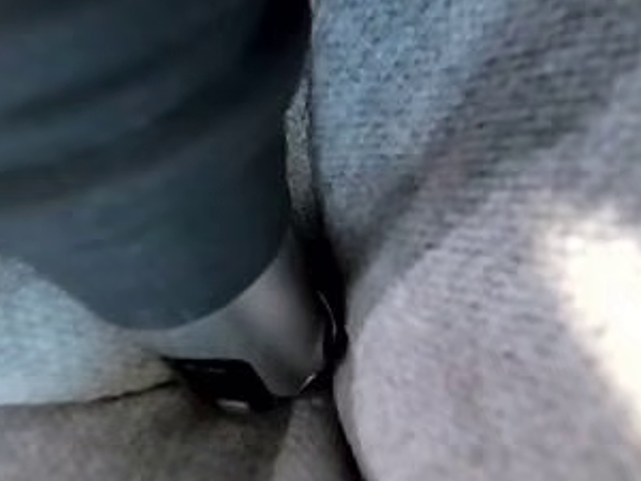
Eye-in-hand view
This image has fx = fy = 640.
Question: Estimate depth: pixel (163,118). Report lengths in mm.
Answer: 69 mm.

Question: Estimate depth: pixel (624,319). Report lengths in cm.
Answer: Estimated at 7 cm.

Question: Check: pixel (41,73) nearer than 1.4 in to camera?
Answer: No

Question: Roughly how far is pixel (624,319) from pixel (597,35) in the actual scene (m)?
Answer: 0.03 m

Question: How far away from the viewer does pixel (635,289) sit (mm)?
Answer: That's 68 mm.

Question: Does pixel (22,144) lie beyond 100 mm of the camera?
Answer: No

